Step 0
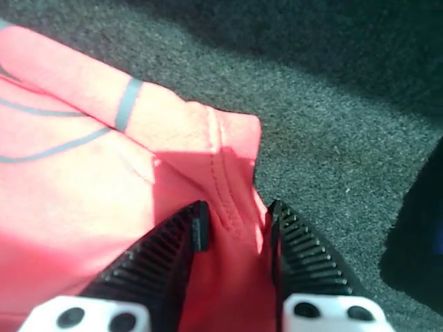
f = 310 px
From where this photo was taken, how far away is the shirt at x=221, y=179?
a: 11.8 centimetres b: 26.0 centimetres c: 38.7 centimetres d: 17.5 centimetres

a

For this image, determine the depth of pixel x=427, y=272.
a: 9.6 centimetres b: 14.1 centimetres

b

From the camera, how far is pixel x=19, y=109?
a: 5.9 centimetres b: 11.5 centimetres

b

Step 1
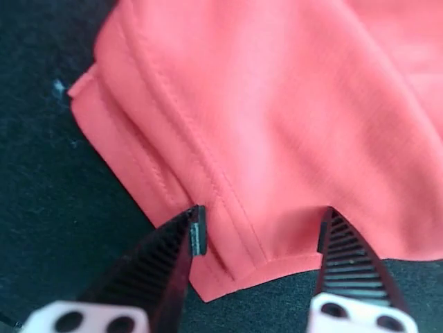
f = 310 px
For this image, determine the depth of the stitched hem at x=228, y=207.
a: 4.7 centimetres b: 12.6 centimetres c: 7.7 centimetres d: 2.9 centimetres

b

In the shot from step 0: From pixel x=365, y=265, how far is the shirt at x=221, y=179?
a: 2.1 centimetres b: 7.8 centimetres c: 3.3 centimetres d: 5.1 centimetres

b

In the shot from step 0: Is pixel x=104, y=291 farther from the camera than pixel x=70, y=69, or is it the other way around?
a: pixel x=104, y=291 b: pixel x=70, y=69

b

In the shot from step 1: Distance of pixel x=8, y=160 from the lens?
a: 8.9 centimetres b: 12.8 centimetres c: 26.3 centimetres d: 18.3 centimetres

b

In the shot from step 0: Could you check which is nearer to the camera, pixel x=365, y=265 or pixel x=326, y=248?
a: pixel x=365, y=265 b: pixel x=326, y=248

b

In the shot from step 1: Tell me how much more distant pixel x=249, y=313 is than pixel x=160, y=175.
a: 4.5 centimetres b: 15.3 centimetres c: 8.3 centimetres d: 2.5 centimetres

a

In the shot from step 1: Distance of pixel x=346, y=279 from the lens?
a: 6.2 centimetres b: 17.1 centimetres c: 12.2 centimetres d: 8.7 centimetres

d

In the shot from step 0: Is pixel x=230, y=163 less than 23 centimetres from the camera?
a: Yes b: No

a

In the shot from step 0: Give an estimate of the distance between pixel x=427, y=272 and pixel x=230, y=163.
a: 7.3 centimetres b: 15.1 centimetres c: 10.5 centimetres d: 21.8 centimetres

c

